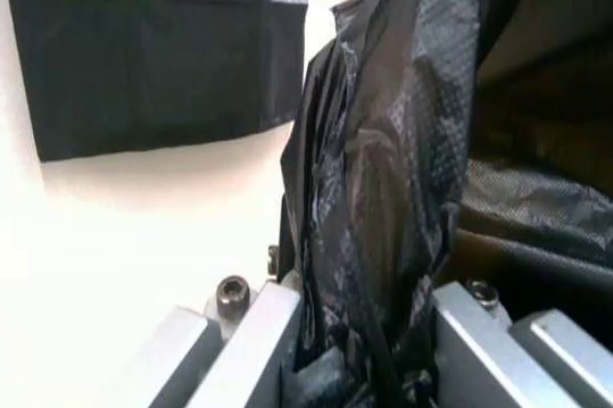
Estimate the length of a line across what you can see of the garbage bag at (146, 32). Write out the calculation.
Actual span ~ 29.2 cm
Endpoints: (15, 32), (303, 32)
Apparent span = 303 - 15 = 288 px
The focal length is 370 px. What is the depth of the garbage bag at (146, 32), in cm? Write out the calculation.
Depth = focal length * actual span / apparent span = 370 * 29.2 / 288 = 37.5 cm
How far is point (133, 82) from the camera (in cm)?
35.9
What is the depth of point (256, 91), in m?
0.437
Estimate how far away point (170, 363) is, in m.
0.072
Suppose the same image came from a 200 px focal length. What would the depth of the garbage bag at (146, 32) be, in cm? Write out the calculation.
Depth = focal length * actual span / apparent span = 200 * 29.2 / 288 = 20.3 cm
